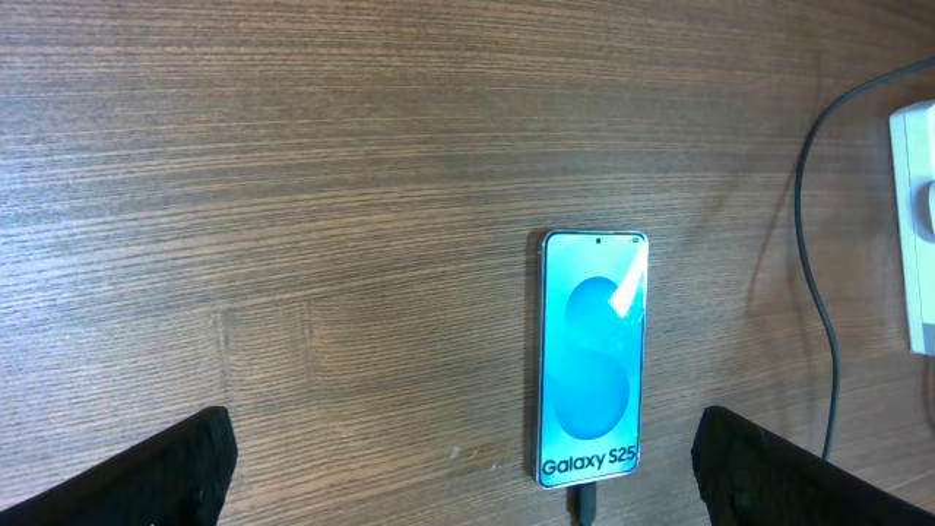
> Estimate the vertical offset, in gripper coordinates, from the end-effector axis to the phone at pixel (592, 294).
Down by 6.1 centimetres.
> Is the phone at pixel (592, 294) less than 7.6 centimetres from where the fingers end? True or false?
False.
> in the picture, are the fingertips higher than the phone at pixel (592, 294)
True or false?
False.
